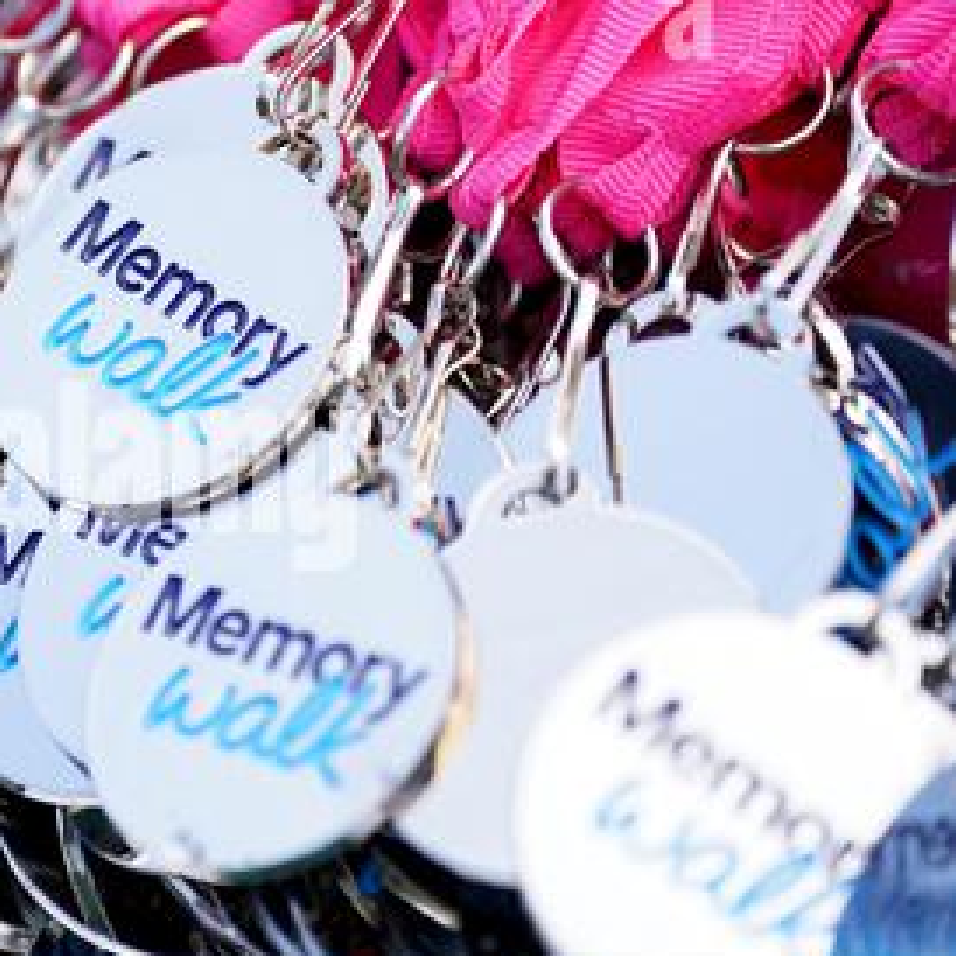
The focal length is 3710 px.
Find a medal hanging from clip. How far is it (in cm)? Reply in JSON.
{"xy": [551, 607], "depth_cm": 45.0}
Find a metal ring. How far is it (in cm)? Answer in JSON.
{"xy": [607, 264], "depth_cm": 50.8}
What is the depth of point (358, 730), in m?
0.444
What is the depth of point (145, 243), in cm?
49.7
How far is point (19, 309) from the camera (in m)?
0.502
